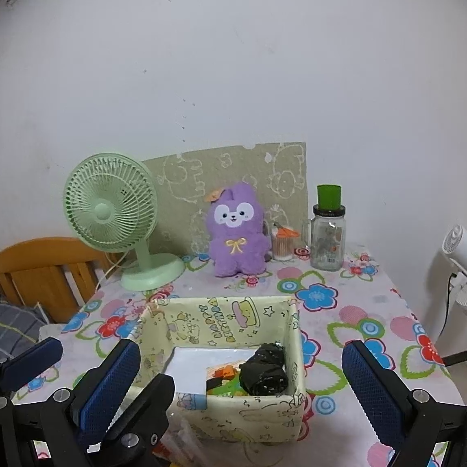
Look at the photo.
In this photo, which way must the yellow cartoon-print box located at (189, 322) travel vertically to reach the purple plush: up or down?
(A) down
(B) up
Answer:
(B)
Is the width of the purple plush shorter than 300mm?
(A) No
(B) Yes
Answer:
(B)
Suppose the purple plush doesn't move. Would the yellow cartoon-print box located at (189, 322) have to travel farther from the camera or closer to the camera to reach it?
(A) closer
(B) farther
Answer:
(B)
